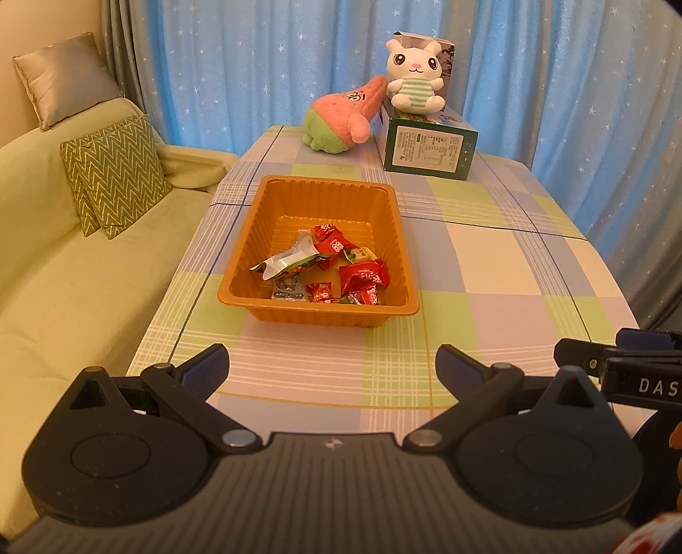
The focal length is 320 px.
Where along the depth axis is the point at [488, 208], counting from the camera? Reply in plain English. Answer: 61.6 centimetres, roughly.
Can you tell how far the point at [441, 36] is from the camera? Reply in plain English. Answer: About 70.3 centimetres.
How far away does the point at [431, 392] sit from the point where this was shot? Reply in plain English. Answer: Around 32.6 centimetres.
